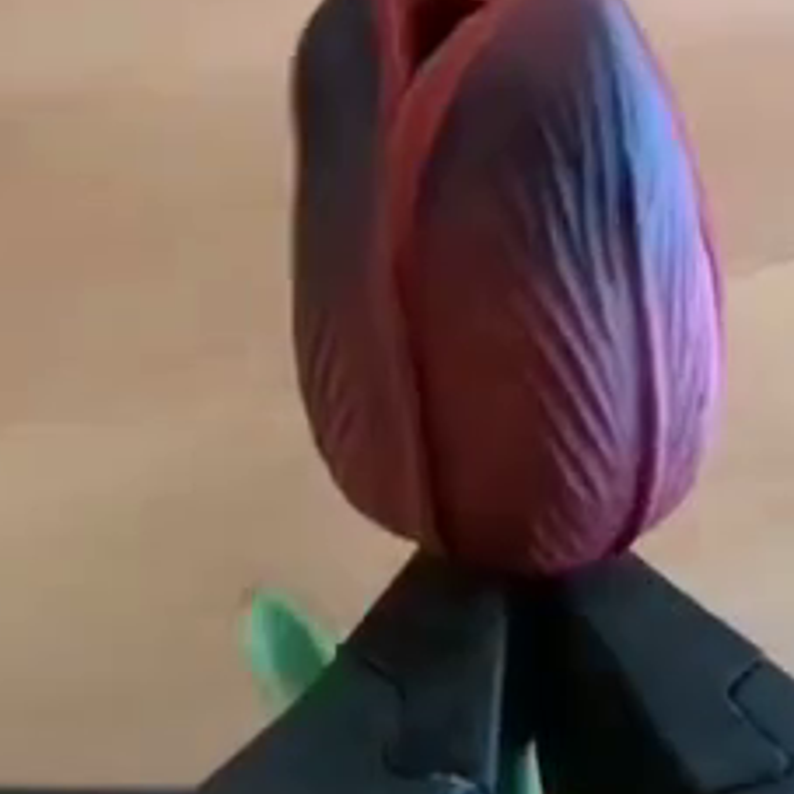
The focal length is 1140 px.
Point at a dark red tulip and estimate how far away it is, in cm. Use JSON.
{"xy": [508, 264], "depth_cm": 8.2}
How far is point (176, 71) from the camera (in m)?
0.203
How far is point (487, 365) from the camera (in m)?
0.084
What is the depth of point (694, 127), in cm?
22.2
